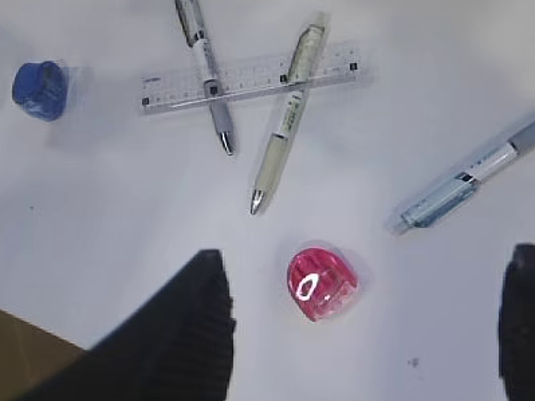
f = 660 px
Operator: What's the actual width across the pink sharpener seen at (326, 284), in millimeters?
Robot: 41 mm
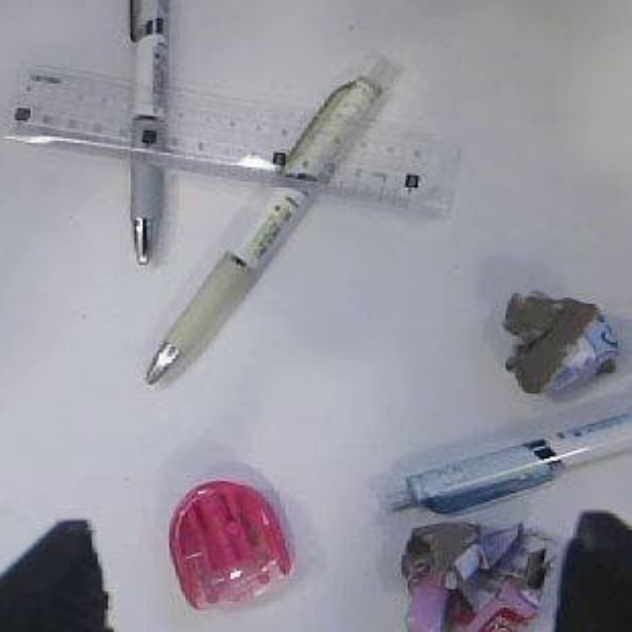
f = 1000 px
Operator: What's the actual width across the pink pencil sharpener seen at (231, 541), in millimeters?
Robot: 39 mm
